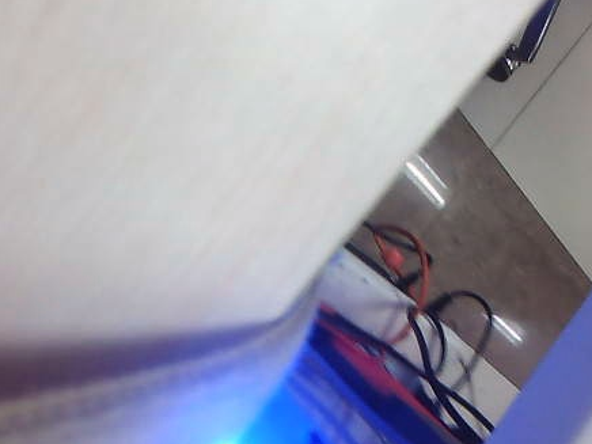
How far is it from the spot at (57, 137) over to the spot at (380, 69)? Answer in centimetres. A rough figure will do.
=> 4
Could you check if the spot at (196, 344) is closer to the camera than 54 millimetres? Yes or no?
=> no
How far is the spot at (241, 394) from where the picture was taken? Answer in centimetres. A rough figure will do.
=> 8
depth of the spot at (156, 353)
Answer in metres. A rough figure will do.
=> 0.07
